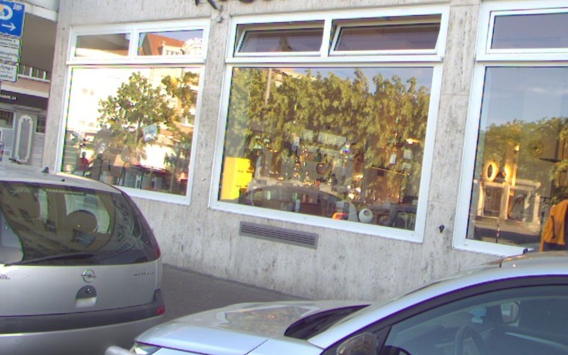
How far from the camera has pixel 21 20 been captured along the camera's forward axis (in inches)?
318

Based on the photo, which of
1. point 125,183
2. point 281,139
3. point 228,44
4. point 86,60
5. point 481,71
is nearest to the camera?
point 481,71

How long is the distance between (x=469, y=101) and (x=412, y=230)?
5.35 ft

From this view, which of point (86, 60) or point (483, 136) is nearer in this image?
point (483, 136)

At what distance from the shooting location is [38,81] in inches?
1075

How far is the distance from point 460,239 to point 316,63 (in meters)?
2.82

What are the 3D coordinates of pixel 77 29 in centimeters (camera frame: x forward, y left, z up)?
(1052, 343, 238)

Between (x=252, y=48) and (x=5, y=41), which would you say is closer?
(x=252, y=48)

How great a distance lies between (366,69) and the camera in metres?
7.30

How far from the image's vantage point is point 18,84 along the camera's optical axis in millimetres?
7971

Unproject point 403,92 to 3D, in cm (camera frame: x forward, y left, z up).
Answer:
(1159, -240, 163)

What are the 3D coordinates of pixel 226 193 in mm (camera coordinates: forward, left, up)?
(8637, 799, -235)

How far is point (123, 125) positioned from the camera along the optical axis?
1163 centimetres

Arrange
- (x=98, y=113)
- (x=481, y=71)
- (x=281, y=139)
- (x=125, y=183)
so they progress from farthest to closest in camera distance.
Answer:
(x=281, y=139) > (x=98, y=113) > (x=125, y=183) > (x=481, y=71)

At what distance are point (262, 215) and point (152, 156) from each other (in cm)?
248

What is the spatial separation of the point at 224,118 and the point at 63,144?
3540 mm

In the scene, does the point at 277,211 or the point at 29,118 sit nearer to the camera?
the point at 277,211

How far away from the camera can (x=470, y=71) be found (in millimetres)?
6267

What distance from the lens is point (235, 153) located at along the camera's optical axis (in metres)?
8.69

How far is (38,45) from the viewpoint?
44.0ft

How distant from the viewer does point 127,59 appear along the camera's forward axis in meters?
9.73

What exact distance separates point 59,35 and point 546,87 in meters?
8.86

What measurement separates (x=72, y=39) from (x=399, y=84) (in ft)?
20.7
